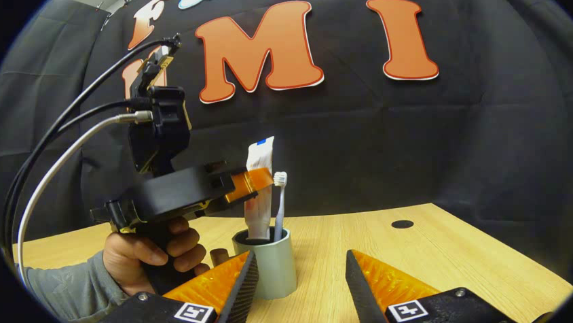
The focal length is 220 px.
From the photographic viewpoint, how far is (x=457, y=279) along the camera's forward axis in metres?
0.175

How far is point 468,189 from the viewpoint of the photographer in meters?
0.454

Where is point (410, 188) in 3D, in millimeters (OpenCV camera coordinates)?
(335, 82, 522)

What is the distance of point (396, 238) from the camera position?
0.352 m

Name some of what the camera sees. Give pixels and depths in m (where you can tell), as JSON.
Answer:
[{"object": "pale grey cup", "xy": [272, 268], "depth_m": 0.228}, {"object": "toothpaste tube", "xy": [261, 156]}, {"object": "white toothbrush", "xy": [280, 200]}, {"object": "wooden desktop", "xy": [459, 258], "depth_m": 0.221}]

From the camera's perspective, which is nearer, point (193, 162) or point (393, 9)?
point (393, 9)

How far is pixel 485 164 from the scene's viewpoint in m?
0.423

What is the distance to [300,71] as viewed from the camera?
0.506m

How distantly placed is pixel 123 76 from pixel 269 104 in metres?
0.682

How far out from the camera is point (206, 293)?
8.7 centimetres

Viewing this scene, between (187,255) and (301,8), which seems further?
(301,8)

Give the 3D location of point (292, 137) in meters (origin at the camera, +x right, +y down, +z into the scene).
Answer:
(0.015, -0.070, 0.563)

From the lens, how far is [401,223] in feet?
1.381

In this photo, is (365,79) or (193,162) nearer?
(365,79)

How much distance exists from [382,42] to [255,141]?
17.76 inches

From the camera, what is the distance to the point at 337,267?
0.295 meters

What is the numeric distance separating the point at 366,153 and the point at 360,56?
279 mm

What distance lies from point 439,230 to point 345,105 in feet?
1.279
